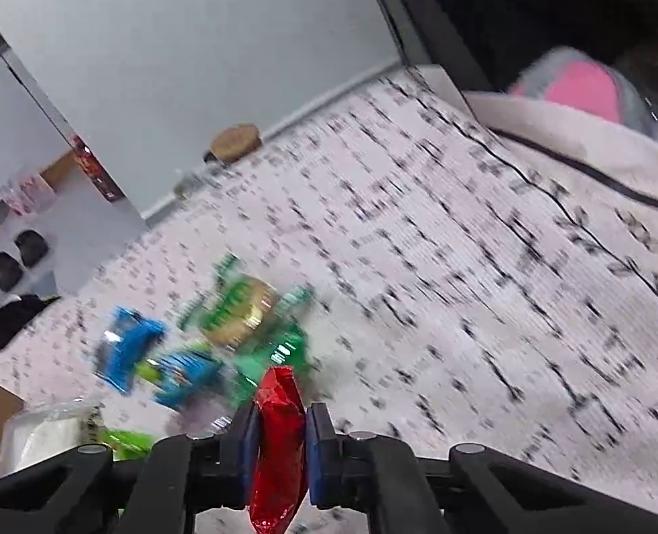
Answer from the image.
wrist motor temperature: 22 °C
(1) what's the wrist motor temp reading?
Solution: 22 °C
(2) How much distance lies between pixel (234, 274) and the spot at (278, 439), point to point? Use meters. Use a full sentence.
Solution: The vector from pixel (234, 274) to the spot at (278, 439) has a length of 0.223 m.
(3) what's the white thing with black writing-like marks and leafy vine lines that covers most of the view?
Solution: a patterned fabric cover
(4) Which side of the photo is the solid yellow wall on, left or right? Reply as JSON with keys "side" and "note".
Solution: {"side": "left", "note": "the wall is pale grey-white, not yellow"}
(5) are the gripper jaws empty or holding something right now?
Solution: holding something
